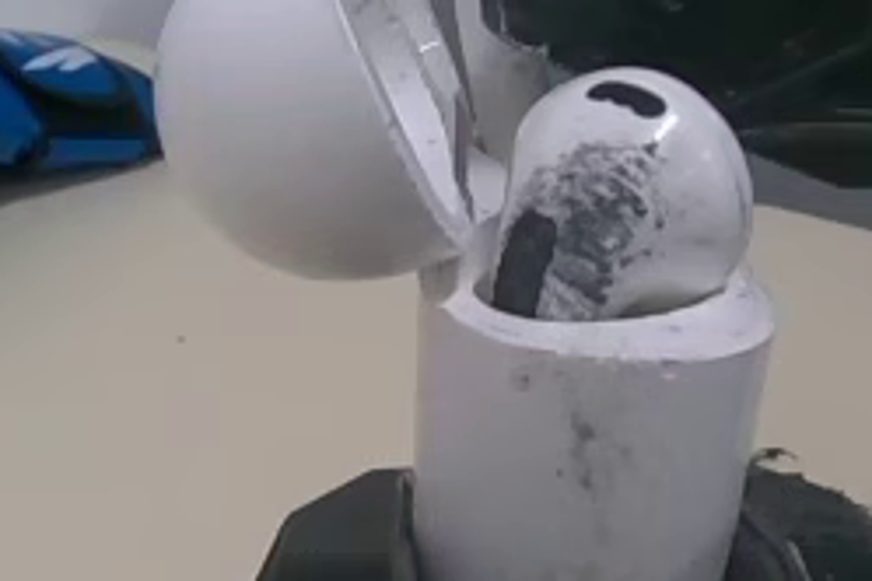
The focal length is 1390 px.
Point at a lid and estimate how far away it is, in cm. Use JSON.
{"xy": [306, 82], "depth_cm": 7.4}
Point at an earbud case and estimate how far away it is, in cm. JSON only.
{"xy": [593, 467], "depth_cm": 7.3}
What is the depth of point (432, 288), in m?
0.078
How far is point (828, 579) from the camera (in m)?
0.074
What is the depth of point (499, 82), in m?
0.090
